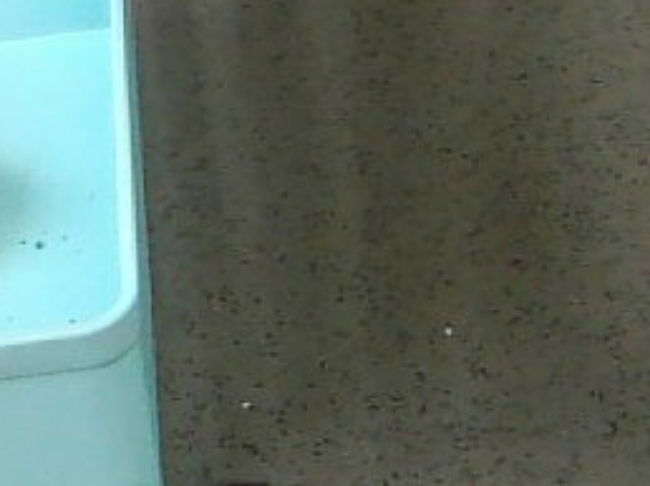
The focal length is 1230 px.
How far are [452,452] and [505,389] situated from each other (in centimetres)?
3.2

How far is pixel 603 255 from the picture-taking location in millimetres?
456

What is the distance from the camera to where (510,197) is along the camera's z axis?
0.483m

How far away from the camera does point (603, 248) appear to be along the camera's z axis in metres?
0.459

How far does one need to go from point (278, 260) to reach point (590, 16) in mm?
201

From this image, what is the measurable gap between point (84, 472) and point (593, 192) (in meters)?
0.234

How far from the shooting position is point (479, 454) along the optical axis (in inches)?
15.52

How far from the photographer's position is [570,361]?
1.378ft

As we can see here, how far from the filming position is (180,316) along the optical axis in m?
0.449

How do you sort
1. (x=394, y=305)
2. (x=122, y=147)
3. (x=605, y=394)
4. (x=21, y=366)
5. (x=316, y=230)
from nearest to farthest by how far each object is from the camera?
(x=21, y=366) < (x=122, y=147) < (x=605, y=394) < (x=394, y=305) < (x=316, y=230)

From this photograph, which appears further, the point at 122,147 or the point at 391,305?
the point at 391,305

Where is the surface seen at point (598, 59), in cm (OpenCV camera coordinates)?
(11.7, -7.9, 54.4)

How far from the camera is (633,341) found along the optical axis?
16.72 inches

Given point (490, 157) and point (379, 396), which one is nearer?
point (379, 396)

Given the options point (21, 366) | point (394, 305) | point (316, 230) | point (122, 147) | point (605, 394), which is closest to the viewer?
point (21, 366)

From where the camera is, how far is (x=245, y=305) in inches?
17.70

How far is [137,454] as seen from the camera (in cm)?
34.2

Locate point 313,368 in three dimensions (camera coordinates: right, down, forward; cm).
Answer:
(-0.4, 4.3, 42.5)

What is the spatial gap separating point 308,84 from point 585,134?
0.122 meters

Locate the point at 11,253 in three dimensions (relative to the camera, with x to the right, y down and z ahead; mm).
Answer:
(-123, 4, 478)

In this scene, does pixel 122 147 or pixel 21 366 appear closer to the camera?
pixel 21 366

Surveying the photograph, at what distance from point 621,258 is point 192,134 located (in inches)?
7.33

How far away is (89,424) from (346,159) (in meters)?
0.212
